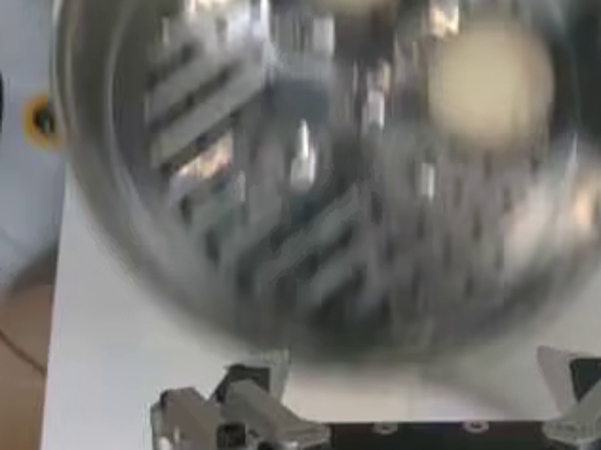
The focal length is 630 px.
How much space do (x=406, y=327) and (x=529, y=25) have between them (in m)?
0.190

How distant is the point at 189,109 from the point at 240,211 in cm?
6.5

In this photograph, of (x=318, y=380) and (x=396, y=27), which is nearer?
(x=396, y=27)

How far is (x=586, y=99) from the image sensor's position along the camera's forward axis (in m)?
0.333

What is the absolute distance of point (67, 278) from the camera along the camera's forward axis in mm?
518

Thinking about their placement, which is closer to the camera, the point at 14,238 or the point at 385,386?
the point at 385,386

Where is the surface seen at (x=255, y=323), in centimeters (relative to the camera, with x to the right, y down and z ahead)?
(-2.4, 5.5, 35.8)

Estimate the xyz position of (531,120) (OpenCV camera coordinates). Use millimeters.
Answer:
(128, -58, 334)

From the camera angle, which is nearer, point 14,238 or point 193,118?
point 193,118

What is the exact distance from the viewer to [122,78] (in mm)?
366

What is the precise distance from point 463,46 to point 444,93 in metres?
0.030

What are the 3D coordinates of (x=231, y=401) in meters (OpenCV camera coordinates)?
(-0.018, 0.049, 0.177)

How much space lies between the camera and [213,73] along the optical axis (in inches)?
14.60

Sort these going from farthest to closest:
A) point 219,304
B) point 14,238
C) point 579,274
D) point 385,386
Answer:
1. point 14,238
2. point 385,386
3. point 219,304
4. point 579,274

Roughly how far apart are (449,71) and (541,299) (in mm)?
137

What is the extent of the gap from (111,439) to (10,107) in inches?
26.74

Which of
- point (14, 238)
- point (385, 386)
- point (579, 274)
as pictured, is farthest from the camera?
point (14, 238)

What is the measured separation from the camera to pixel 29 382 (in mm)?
1274

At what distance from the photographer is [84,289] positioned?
1.697 feet

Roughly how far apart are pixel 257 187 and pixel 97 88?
0.099 metres

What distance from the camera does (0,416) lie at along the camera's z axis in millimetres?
1273

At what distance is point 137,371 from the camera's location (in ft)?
1.688

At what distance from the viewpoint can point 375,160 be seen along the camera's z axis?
36.9cm
